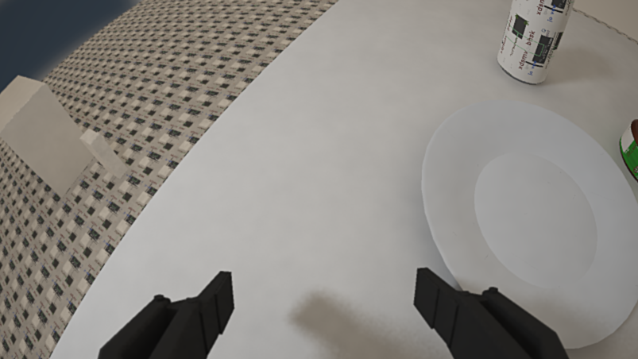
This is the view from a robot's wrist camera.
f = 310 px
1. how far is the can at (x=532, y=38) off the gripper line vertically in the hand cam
20.2cm up
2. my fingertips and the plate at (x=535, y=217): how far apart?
about 17.1cm
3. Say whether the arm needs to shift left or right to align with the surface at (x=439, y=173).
right
